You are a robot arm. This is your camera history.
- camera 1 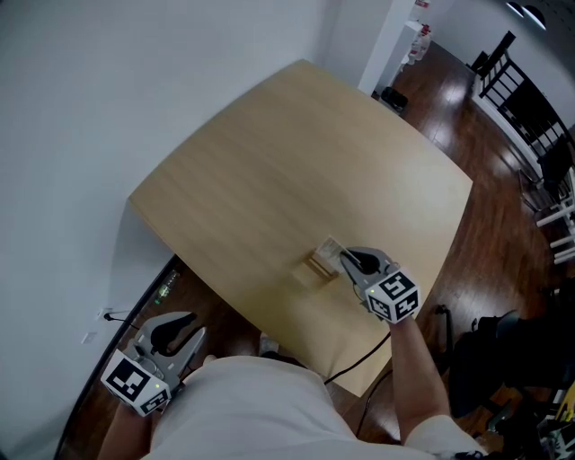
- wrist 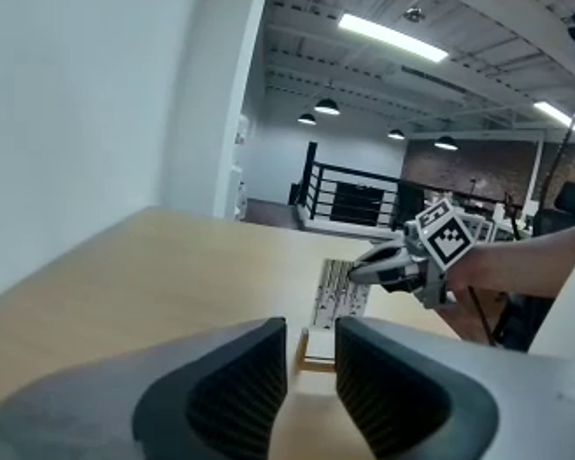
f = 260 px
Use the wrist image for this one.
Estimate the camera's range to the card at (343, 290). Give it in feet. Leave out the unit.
1.5

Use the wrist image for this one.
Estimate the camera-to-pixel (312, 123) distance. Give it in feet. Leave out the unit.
13.6

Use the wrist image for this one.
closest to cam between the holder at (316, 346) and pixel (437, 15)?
holder at (316, 346)

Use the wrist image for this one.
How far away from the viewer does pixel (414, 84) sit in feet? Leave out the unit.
11.6

